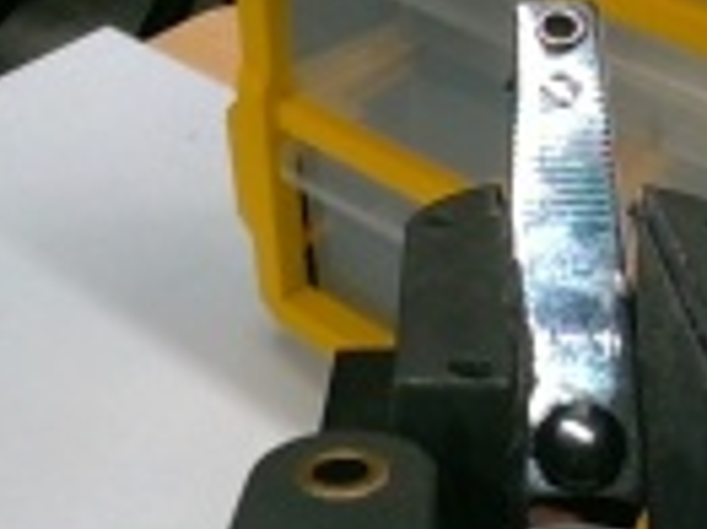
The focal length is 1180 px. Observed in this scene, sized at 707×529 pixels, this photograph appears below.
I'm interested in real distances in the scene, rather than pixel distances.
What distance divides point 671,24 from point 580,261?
0.210m

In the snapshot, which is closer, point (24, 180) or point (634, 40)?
point (634, 40)

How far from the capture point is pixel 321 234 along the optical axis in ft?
1.566

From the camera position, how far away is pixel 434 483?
0.232ft

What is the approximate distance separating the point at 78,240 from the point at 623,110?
0.324m

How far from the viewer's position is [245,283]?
1.787 feet

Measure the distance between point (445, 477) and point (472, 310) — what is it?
0.013m

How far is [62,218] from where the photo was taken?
0.590 m

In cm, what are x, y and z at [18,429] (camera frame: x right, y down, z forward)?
(-13.2, 6.5, 48.8)

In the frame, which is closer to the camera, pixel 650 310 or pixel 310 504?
pixel 310 504

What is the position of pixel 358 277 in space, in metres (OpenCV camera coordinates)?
(0.003, 0.005, 0.475)

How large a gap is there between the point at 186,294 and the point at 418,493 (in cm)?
47.8

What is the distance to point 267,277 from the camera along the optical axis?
495 millimetres

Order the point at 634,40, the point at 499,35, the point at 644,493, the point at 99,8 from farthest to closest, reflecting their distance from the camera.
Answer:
the point at 99,8
the point at 499,35
the point at 634,40
the point at 644,493

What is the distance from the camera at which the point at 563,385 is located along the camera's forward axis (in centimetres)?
9.5

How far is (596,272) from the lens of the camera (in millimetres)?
106

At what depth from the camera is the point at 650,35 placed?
30.5cm
